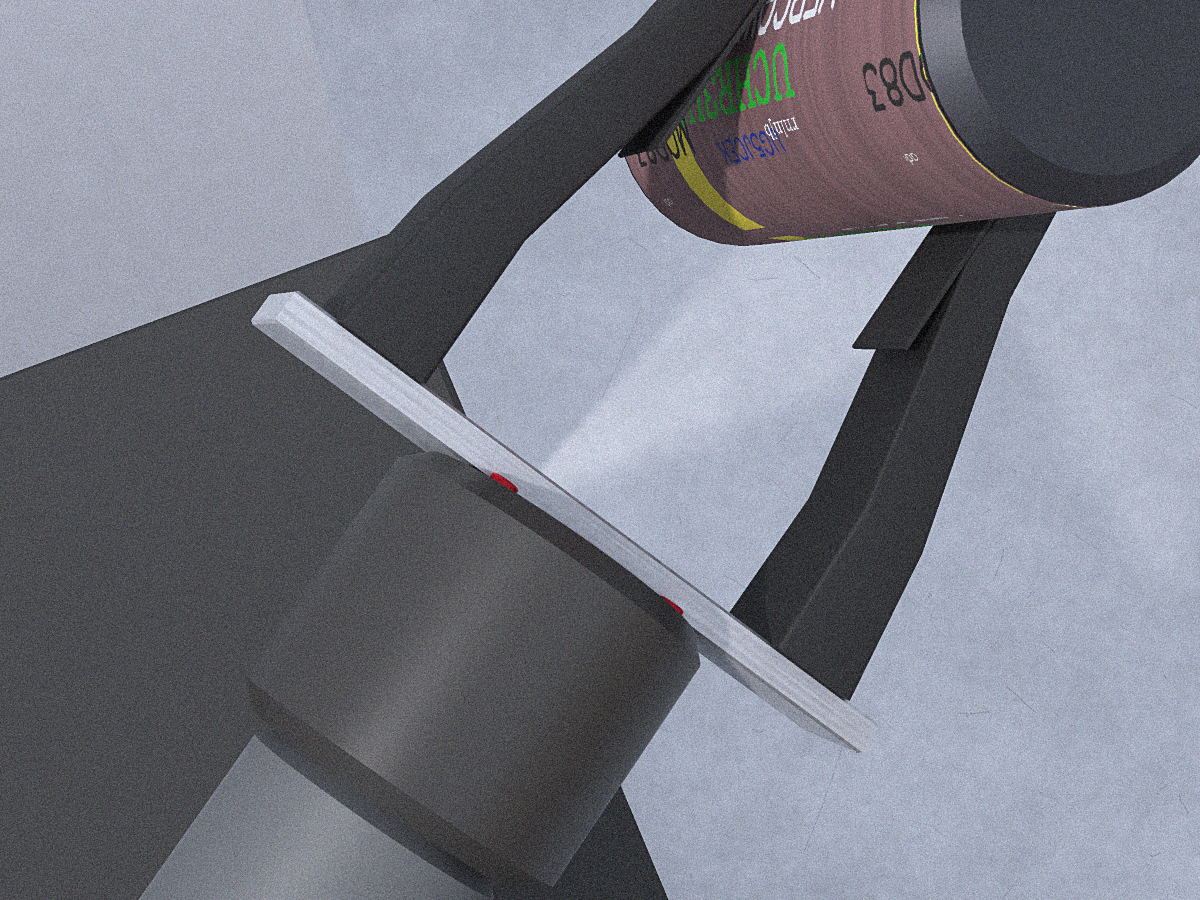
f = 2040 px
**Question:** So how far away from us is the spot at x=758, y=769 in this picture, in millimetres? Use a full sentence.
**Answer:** The picture puts the spot at x=758, y=769 at a depth of 1180 mm.

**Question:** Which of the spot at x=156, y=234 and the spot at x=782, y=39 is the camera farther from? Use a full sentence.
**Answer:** In this photo, of the spot at x=156, y=234 and the spot at x=782, y=39, the more distant one is the spot at x=156, y=234.

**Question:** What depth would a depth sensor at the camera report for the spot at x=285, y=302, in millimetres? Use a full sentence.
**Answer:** In camera coordinates, the spot at x=285, y=302 has a depth of 306 mm.

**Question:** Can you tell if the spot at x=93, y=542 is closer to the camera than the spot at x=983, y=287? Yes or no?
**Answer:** no

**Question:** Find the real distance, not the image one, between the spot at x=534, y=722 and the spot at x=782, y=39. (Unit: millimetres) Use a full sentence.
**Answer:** The segment joining the spot at x=534, y=722 and the spot at x=782, y=39 has a length of 114 mm.

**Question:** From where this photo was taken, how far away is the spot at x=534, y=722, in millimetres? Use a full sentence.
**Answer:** The spot at x=534, y=722 has a depth from the camera of 301 mm.

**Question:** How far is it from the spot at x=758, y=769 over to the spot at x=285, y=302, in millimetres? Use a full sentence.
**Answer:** The Euclidean distance from the spot at x=758, y=769 to the spot at x=285, y=302 measures 909 mm.

